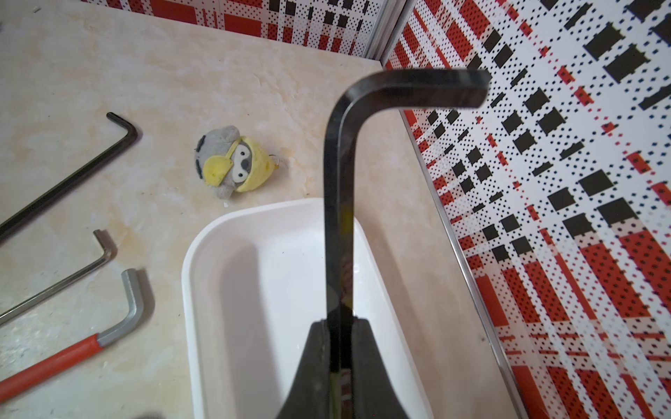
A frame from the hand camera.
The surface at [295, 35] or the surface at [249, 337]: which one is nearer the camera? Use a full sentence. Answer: Of the surface at [249, 337] and the surface at [295, 35], the one nearer the lens is the surface at [249, 337].
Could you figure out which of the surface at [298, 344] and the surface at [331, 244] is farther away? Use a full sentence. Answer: Between the surface at [298, 344] and the surface at [331, 244], the object deeper in the scene is the surface at [298, 344].
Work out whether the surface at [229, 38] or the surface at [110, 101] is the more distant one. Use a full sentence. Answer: Depth comparison of the surface at [229, 38] and the surface at [110, 101]: the farther is the surface at [229, 38].
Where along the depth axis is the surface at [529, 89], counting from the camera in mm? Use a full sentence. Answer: In camera coordinates, the surface at [529, 89] has a depth of 291 mm.
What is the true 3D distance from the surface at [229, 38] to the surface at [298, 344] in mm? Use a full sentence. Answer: The surface at [229, 38] and the surface at [298, 344] sit about 489 mm from each other.
